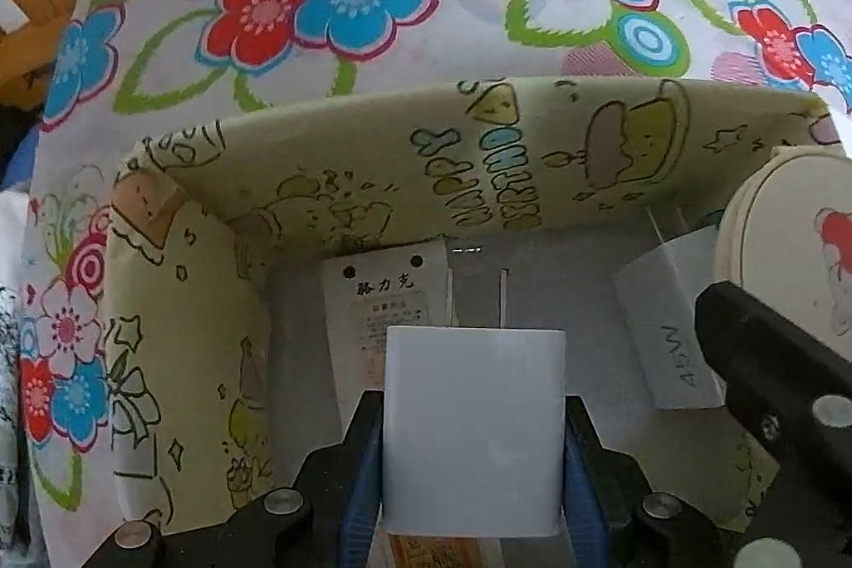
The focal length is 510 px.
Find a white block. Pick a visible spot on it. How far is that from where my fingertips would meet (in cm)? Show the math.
Where the fingertips would meet: pixel (465, 406), depth ~ 13.1 cm
White block: pixel (472, 400), depth ~ 10.3 cm
Ahead = object depth - fingertip depth = 10.3 - 13.1 = -2.8 cm
Right of the fingertips ~ 0.2 cm
Down from the fingertips ~ -0.9 cm
Distance = sqrt(ahead**2 + right**2 + down**2) = sqrt((-2.8)**2 + 0.2**2 + (-0.9)**2) = 2.9 cm
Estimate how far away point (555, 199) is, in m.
0.158
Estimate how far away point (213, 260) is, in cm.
13.0
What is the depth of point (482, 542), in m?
0.147
